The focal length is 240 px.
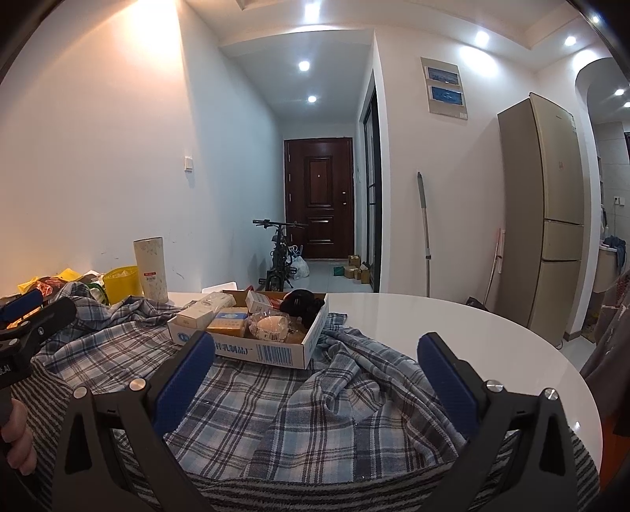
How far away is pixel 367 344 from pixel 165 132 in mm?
1410

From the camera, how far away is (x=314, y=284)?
3110 mm

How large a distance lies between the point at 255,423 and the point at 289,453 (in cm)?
5.8

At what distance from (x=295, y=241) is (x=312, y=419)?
165.19 inches

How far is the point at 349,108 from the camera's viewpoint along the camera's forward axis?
3103 mm

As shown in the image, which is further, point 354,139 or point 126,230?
point 354,139

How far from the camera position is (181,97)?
3.507 feet

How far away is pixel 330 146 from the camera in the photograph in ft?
12.933

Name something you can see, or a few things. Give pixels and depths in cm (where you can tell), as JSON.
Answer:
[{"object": "white round desk", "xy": [453, 327], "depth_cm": 40.3}, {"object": "striped cloth", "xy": [315, 492]}]

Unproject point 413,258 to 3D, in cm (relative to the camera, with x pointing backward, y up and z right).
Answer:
(-153.0, 3.2, 66.7)

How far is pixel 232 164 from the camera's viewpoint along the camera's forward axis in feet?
6.483

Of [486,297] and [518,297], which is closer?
[518,297]

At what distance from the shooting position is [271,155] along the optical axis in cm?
325.1

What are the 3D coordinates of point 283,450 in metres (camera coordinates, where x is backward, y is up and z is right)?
(-0.170, -0.169, -0.028)

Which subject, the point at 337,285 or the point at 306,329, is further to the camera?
the point at 337,285

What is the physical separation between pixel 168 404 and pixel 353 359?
0.902 ft

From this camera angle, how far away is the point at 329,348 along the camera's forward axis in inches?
13.48

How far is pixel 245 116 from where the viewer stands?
2127mm
